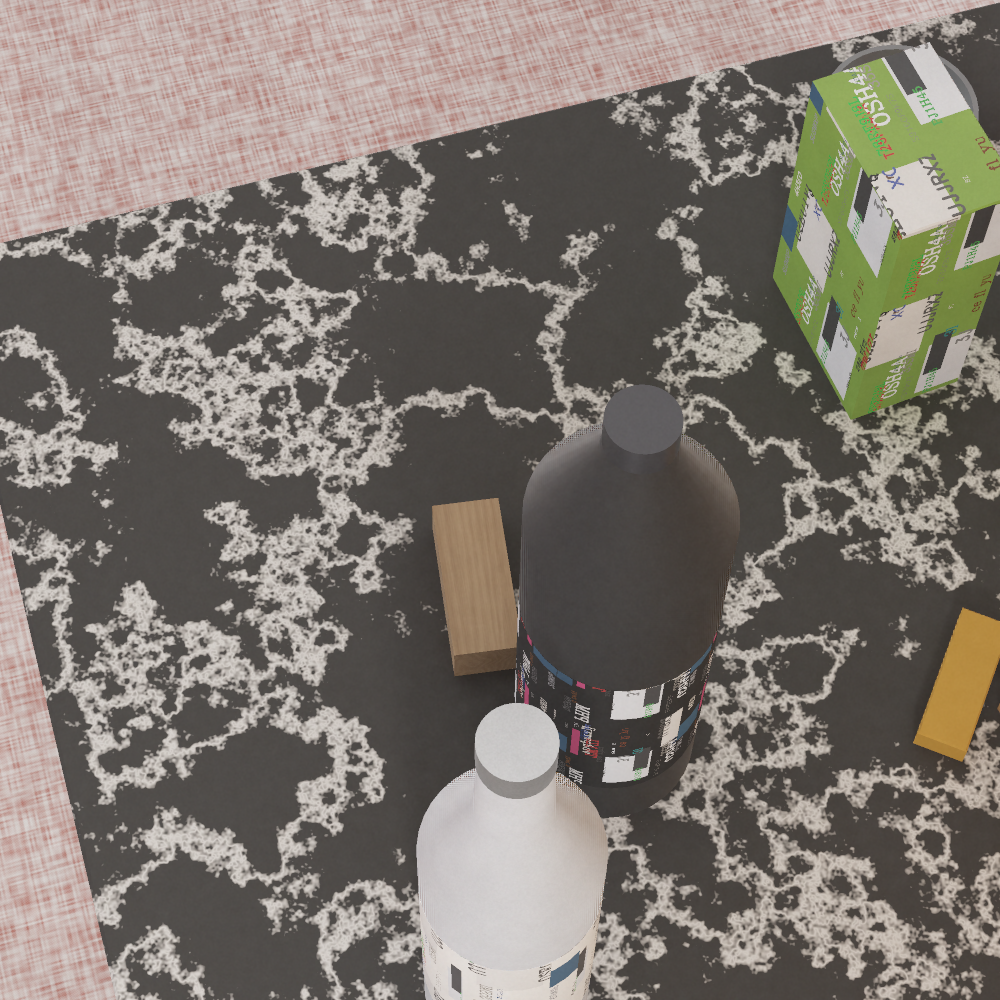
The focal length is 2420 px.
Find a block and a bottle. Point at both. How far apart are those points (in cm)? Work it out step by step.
Block: at (961, 686), depth ~ 117.9 cm
Bottle: at (624, 596), depth ~ 95.0 cm
Difference across the image ~ 18.4 cm
Depth difference = 117.9 - 95.0 = 22.9 cm
Total distance = sqrt(difference across the image**2 + depth difference**2) = sqrt(18.4**2 + 22.9**2) = 29.4 cm
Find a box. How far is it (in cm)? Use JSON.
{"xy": [890, 229], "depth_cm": 112.2}
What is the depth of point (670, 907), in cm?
114.1
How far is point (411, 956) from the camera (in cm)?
112.8
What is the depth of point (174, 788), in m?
1.17
